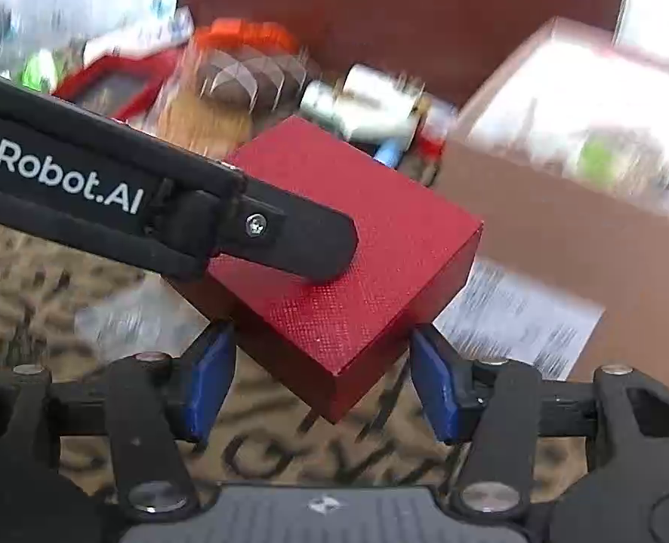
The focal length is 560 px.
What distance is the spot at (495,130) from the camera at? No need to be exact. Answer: 0.30 metres
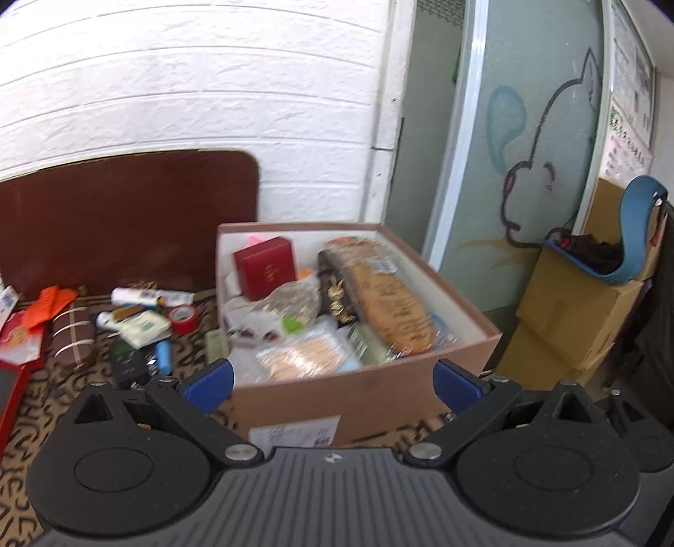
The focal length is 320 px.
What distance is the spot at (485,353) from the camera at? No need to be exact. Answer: 0.29 metres
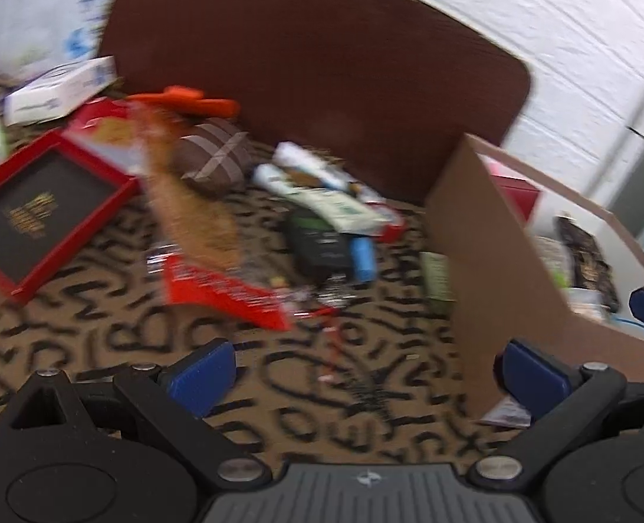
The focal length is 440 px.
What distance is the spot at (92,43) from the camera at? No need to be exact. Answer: 0.42 metres
